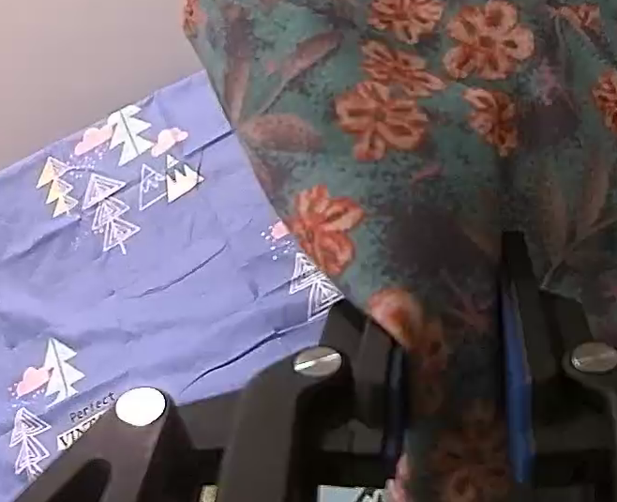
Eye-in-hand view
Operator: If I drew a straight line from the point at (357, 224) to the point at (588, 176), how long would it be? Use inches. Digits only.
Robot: 2.2
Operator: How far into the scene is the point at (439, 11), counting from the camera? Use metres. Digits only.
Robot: 0.113
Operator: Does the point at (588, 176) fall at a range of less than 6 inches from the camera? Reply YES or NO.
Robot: YES
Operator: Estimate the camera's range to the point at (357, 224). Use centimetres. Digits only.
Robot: 9.7
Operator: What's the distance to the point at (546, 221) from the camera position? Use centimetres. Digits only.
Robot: 11.2
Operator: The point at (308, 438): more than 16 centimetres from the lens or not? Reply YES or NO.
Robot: NO
